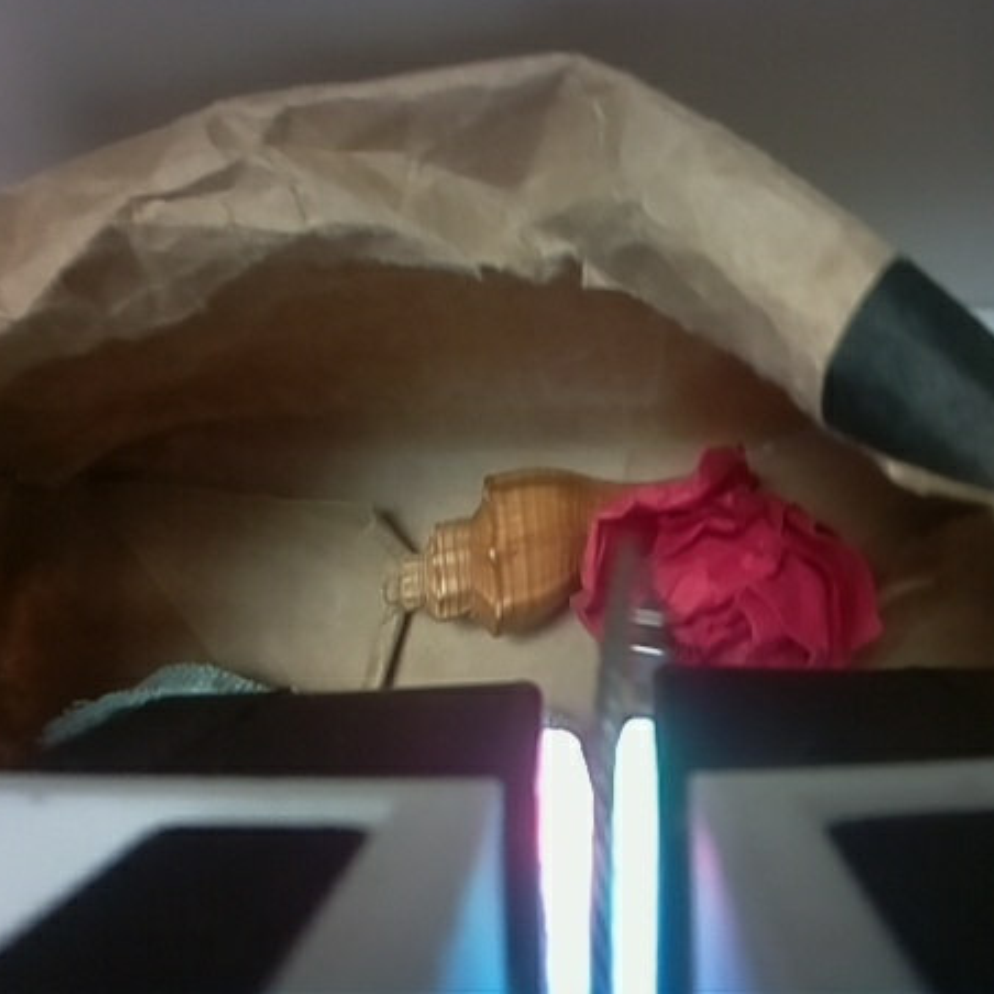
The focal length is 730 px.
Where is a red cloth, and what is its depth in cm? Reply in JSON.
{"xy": [759, 588], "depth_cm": 13.1}
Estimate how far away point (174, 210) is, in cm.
8.2
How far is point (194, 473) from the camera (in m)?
0.182
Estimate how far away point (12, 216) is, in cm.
8.5
